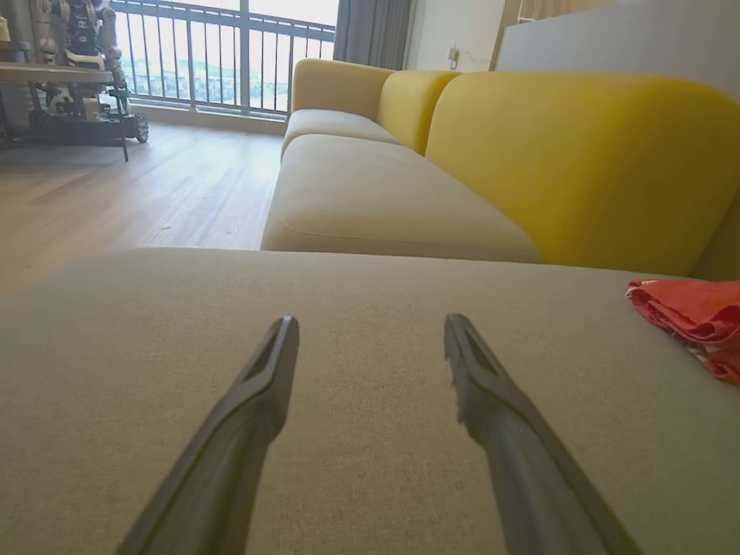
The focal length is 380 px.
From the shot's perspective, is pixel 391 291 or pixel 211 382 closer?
pixel 211 382

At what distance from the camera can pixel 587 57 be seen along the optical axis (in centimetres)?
116.1

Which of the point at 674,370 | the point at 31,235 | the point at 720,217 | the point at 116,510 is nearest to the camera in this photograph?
the point at 116,510

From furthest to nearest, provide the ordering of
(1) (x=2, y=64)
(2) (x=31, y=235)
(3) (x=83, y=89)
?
(3) (x=83, y=89)
(1) (x=2, y=64)
(2) (x=31, y=235)

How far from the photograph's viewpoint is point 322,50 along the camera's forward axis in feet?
11.474

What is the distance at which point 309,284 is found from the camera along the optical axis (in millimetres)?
412

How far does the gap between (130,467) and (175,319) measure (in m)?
0.147

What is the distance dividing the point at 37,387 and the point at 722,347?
58.1 centimetres

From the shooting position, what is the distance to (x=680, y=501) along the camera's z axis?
0.235 meters

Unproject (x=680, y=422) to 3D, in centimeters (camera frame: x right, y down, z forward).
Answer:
(25.5, 11.9, 29.5)

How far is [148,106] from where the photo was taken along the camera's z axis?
3.378m

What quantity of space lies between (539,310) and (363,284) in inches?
7.93

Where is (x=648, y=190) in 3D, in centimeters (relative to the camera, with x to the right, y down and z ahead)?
(52.1, -16.4, 69.7)

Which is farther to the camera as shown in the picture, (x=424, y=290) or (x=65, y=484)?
(x=424, y=290)

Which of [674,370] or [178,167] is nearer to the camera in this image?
[674,370]

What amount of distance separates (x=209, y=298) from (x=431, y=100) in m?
1.634

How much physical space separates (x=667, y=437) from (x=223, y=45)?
4095 mm

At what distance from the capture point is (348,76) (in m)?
2.674

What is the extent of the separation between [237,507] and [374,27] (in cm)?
393.2

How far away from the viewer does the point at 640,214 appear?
28.18 inches

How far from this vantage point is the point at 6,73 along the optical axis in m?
1.644

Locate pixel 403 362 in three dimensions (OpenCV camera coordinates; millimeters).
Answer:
(28, 71, 311)

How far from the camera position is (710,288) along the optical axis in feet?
1.357
